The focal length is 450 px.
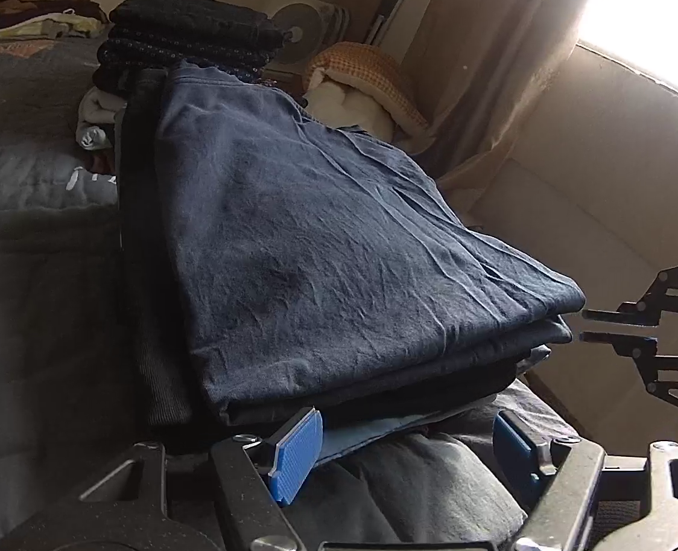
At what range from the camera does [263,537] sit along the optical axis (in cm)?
6.4

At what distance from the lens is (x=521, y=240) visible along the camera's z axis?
3.602ft

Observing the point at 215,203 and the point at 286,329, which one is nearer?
the point at 286,329

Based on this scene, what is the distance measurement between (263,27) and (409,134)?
72.0cm

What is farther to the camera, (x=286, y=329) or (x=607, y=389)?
(x=607, y=389)

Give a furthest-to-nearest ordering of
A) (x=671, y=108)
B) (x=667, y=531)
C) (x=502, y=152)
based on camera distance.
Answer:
(x=502, y=152) → (x=671, y=108) → (x=667, y=531)

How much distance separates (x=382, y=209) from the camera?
0.995 feet

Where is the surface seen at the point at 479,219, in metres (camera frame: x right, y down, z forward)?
(0.381, -0.156, 1.186)

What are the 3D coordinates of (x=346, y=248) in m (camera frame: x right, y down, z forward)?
(0.004, -0.015, 0.255)

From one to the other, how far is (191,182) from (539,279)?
23.8 cm

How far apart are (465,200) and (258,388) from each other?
3.549 ft

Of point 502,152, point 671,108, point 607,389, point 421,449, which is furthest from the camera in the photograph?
point 502,152

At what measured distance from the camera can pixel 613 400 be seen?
2.936 feet

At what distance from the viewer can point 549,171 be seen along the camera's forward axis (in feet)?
3.373

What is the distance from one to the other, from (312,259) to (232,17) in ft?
1.618

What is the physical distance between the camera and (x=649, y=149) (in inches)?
32.07

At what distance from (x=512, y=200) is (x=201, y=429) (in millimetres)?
1096

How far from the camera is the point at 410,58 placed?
4.730ft

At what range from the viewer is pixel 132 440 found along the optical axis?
250 millimetres

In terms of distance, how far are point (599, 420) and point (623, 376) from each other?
0.133 meters

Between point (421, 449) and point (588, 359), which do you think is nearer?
point (421, 449)

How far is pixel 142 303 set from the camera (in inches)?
8.85

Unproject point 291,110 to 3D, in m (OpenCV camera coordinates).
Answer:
(-0.048, -0.155, 0.404)
